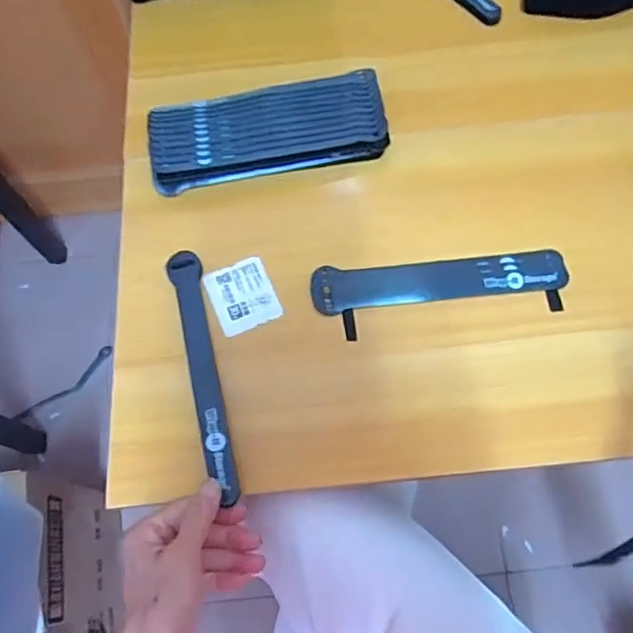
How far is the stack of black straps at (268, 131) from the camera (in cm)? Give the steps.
Edge pixels: (149, 155), (385, 110)
Physical size ≈ 21.1 cm
Apparent size = √((385 − 149)² + (155 − 110)²) = 240 px
Focal length ≈ 570 px
Depth = focal length × physical size / apparent size = 570 × 21.1 / 240 = 50.1 cm
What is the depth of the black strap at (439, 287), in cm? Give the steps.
Edge pixels: (312, 300), (569, 281)
Physical size ≈ 20.3 cm
Apparent size = √((569 − 312)² + (300 − 281)²) = 258 px
Depth = focal length × physical size / apparent size = 570 × 20.3 / 258 = 44.8 cm
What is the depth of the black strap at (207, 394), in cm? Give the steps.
Edge pixels: (181, 251), (232, 505)
Physical size ≈ 19.3 cm
Apparent size = √((232 − 181)² + (505 − 251)²) = 259 px
Depth = focal length × physical size / apparent size = 570 × 19.3 / 259 = 42.5 cm
